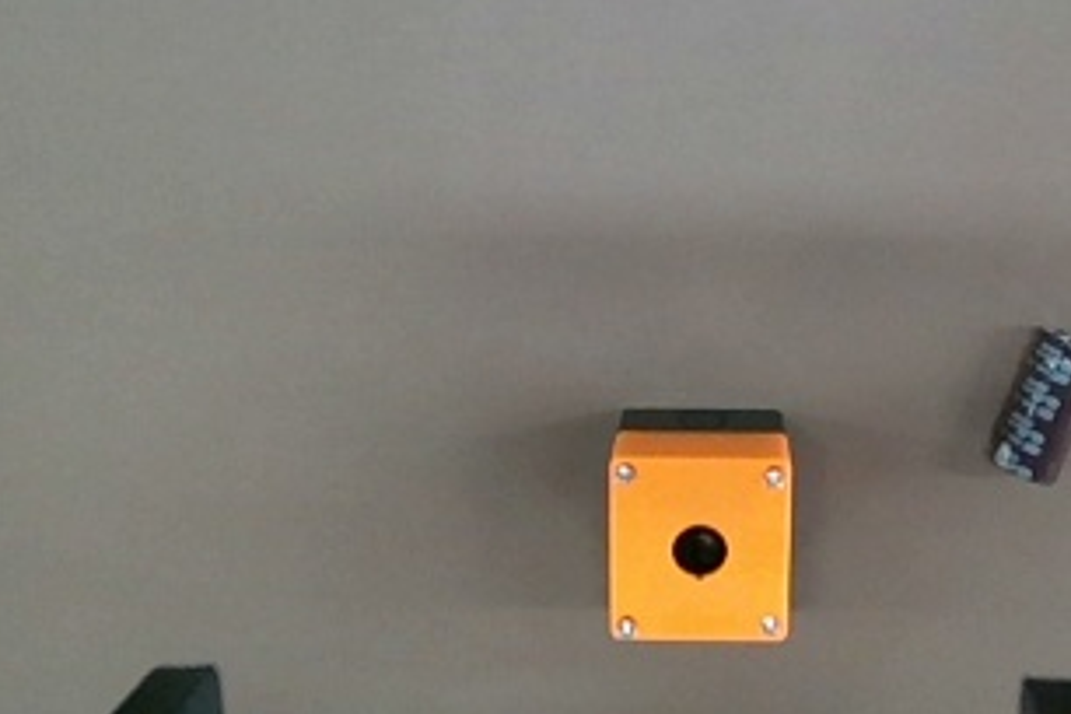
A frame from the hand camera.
For a two-finger grasp, how wide is the orange box, in centimetres? Use a full sentence.
=> Width-wise, the orange box comes in at 7.1 cm.
What's the depth to the orange box, in centimetres? Use a full sentence.
=> The orange box is at a depth of 53.6 cm.
